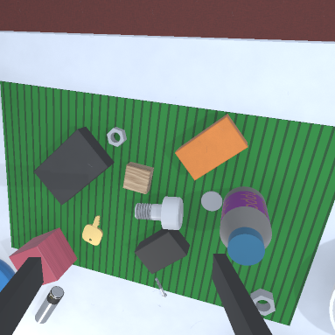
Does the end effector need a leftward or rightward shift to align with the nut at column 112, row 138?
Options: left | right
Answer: left
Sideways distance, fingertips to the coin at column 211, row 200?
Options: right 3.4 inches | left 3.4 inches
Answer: right 3.4 inches
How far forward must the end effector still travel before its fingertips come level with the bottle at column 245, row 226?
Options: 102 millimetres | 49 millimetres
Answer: 102 millimetres
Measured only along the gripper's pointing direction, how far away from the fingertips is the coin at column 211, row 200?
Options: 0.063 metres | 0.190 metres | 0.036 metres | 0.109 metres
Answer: 0.190 metres
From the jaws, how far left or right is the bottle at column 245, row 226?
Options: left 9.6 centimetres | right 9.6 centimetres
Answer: right 9.6 centimetres
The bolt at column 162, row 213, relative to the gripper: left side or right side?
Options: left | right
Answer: right
